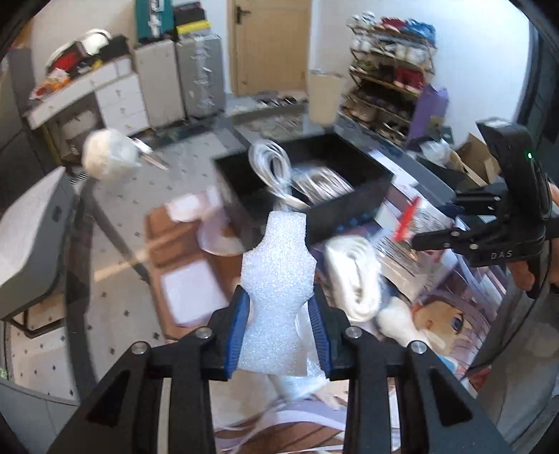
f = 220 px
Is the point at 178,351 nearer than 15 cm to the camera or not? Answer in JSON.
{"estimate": true}
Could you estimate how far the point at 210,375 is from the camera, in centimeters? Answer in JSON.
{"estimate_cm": 6.1}
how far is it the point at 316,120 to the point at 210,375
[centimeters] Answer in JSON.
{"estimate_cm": 51.2}
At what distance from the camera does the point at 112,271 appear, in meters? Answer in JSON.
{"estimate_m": 0.679}
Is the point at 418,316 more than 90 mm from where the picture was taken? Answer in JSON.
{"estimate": true}
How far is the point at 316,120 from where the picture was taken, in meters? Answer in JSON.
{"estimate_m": 0.461}
